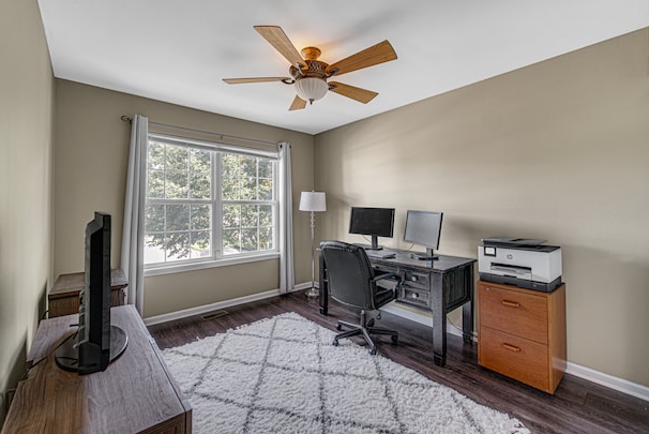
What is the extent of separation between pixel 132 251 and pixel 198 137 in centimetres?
145

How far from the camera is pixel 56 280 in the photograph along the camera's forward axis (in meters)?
2.57

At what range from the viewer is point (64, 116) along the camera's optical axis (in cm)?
265

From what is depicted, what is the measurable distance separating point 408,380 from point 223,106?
3.26 meters

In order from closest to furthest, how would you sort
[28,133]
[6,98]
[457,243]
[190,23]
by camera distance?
[6,98] < [28,133] < [190,23] < [457,243]

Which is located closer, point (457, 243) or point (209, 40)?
point (209, 40)

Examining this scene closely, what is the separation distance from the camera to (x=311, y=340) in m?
2.77

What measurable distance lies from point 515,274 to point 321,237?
2.77 metres

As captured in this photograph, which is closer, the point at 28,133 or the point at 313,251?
the point at 28,133

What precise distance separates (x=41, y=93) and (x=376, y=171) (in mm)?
3099

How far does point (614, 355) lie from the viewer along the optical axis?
211 centimetres

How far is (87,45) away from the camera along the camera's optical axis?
2.11m

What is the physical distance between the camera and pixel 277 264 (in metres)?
4.19

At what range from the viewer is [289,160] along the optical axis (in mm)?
4209

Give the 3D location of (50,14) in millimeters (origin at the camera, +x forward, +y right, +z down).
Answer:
(1775, -1681, -1244)

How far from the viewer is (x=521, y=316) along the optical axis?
213 cm

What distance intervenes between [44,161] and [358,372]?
8.90ft

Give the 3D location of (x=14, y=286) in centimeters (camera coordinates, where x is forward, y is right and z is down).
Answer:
(125, -133, 30)

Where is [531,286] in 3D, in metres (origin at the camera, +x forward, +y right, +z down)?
(2.10, 1.46, 0.49)

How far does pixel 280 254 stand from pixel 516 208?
2.86m

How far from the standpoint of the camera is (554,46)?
7.15ft

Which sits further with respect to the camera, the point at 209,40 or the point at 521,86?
the point at 521,86

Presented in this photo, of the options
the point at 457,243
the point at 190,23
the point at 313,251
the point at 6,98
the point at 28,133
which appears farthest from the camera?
the point at 313,251
